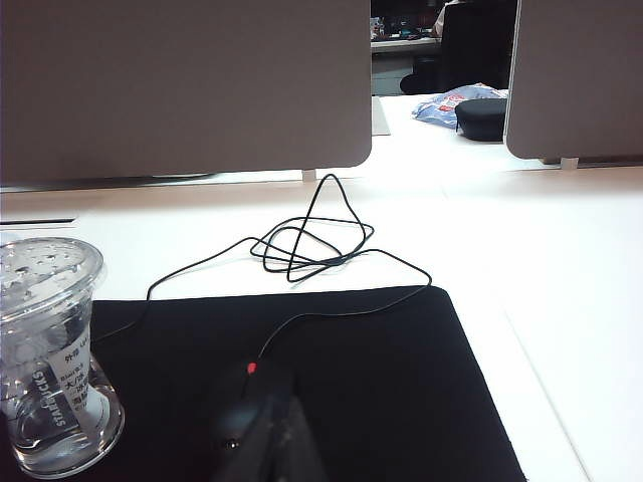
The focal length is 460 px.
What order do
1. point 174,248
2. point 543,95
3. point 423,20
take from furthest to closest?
point 423,20 > point 543,95 > point 174,248

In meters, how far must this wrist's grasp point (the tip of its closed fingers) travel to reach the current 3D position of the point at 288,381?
0.22

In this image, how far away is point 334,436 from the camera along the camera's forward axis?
286 mm

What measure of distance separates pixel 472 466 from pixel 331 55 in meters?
0.54

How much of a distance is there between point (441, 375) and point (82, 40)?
64.5 cm

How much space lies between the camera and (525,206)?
0.59 metres

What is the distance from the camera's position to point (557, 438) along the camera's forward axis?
0.28 metres

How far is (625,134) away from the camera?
0.68 metres

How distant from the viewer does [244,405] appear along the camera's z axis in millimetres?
275

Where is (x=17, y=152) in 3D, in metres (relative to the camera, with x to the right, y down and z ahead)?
(-0.491, -0.139, 0.726)

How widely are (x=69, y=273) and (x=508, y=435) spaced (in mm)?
271

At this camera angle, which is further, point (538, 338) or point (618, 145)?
point (618, 145)

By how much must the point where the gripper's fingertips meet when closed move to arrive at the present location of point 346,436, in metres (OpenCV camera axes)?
(0.021, 0.085, 0.190)

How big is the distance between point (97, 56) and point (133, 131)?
0.11m

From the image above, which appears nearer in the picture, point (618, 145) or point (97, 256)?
point (97, 256)

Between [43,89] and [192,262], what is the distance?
39.8 centimetres

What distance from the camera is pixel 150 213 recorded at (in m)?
0.65

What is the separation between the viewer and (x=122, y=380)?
0.34 meters

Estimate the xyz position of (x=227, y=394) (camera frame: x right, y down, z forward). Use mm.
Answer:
(-63, 98, 289)

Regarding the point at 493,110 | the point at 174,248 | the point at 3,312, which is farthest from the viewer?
the point at 493,110

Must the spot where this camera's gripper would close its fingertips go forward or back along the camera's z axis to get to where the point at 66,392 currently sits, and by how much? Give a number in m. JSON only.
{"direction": "forward", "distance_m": 0.150}

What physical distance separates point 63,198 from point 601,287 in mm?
747

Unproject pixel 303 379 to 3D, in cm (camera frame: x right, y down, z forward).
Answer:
(-1.7, 10.1, 33.2)

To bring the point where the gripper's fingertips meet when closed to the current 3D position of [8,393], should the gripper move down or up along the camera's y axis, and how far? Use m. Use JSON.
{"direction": "down", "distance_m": 0.041}

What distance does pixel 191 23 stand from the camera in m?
0.62

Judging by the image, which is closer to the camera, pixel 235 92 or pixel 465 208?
pixel 465 208

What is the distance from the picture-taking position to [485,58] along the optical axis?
10.022ft
